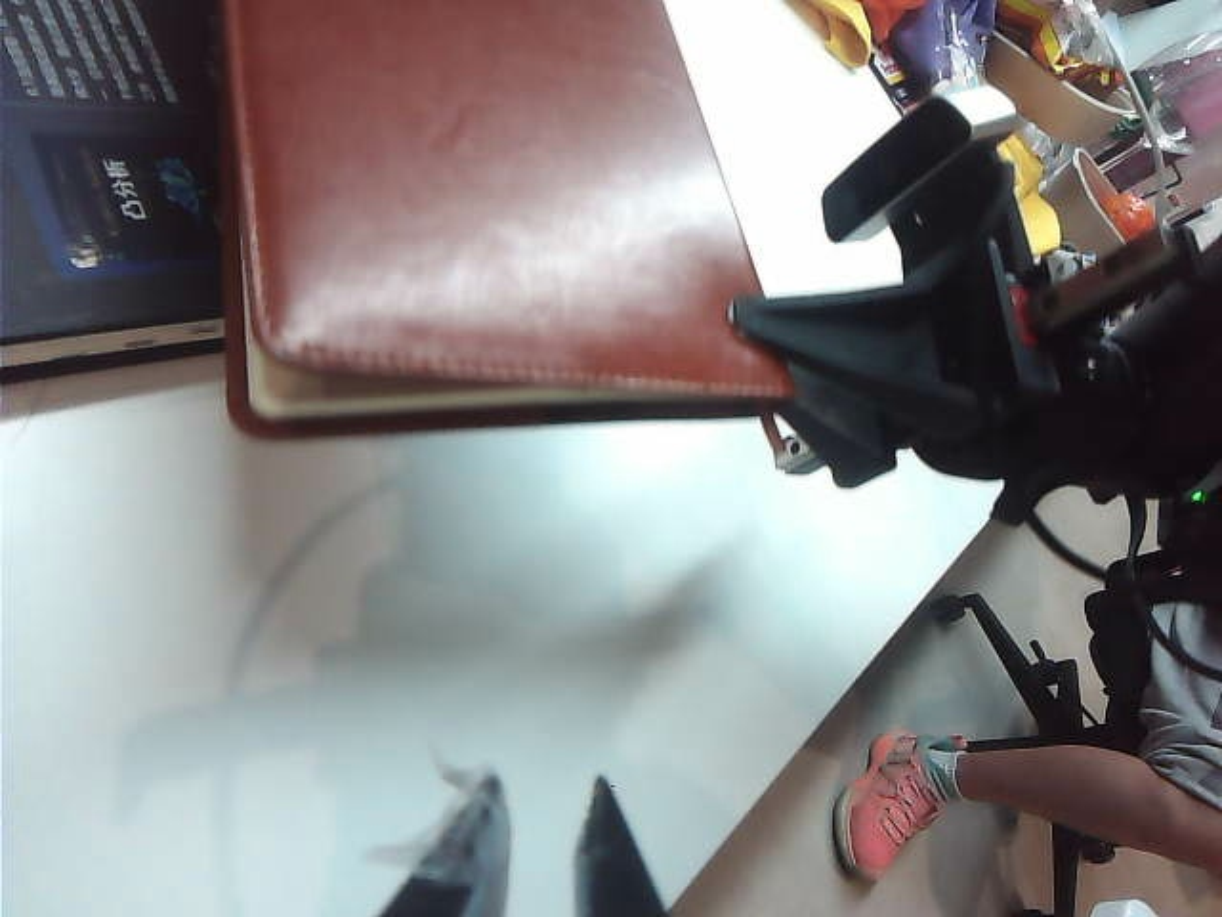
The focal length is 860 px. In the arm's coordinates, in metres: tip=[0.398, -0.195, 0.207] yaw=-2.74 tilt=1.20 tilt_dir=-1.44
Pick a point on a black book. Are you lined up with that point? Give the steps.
Black book: pixel (105, 172)
Where the gripper would land if lowered vertically: below the picture
Gap right in the picture ≈ -0.083 m
Gap up in the picture ≈ 0.185 m
Picture right, in the arm's axes = (cos(yaw), sin(yaw)) = (cos(-2.74), sin(-2.74)) = (-0.920, -0.391)
Picture up, in the arm's axes = (-sin(yaw), cos(yaw)) = (0.391, -0.920)
Move = gap right × picture right + gap up × picture up = -0.083 × (-0.920, -0.391) + 0.185 × (0.391, -0.920) = (0.149, -0.138) m
New position = tip + move = (0.398, -0.195) + (0.149, -0.138) = (0.547, -0.333) m
Distance to move = √(0.149² + (-0.138)²) = 0.203 m
Lined up (within 0.02 m)? 0.203 ≥ 0.02, so no
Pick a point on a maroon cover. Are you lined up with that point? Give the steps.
Maroon cover: pixel (480, 191)
Where the gripper would land if lowered vertically: below the picture
Gap right in the picture ≈ -0.001 m
Gap up in the picture ≈ 0.158 m
Picture right, in the arm's axes = (cos(yaw), sin(yaw)) = (cos(-2.74), sin(-2.74)) = (-0.920, -0.391)
Picture up, in the arm's axes = (-sin(yaw), cos(yaw)) = (0.391, -0.920)
Move = gap right × picture right + gap up × picture up = -0.001 × (-0.920, -0.391) + 0.158 × (0.391, -0.920) = (0.063, -0.145) m
New position = tip + move = (0.398, -0.195) + (0.063, -0.145) = (0.461, -0.340) m
Distance to move = √(0.063² + (-0.145)²) = 0.158 m
Lined up (within 0.02 m)? 0.158 ≥ 0.02, so no
